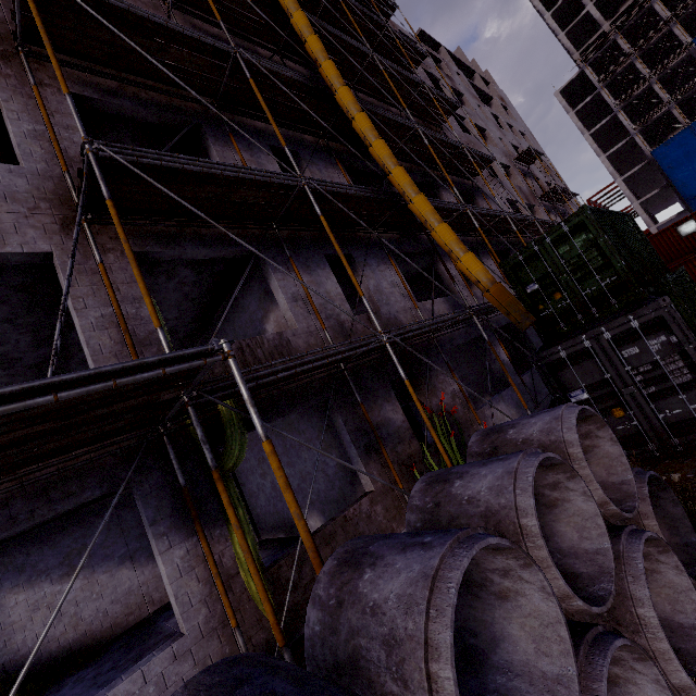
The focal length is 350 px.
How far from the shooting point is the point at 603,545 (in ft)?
9.78

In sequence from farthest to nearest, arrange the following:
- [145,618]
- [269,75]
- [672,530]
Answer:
[145,618]
[269,75]
[672,530]

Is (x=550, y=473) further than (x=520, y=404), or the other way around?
(x=520, y=404)

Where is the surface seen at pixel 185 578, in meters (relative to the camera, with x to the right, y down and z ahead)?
(-2.33, 3.29, 4.98)

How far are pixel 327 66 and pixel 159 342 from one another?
900cm

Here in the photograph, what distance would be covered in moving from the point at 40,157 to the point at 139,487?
622 cm

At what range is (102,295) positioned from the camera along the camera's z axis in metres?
5.96

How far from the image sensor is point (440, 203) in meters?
12.1

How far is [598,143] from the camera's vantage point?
176ft

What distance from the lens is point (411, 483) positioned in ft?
26.8

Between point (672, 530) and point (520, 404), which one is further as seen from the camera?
point (520, 404)

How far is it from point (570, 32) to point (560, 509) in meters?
76.0

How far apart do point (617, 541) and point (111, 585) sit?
12995 mm

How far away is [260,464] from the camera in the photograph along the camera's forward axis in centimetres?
1190

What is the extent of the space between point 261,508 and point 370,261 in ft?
31.1

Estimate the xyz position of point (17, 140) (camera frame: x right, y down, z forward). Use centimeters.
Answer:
(-592, -371, 624)

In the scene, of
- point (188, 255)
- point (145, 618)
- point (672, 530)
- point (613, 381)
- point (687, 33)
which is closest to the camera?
point (672, 530)

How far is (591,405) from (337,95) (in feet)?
32.9

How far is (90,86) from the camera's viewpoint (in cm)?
767

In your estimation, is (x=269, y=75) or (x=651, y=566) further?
(x=269, y=75)

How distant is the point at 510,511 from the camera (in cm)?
259

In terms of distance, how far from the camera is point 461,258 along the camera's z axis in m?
8.18

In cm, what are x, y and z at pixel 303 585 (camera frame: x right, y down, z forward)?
(-74, 400, 586)
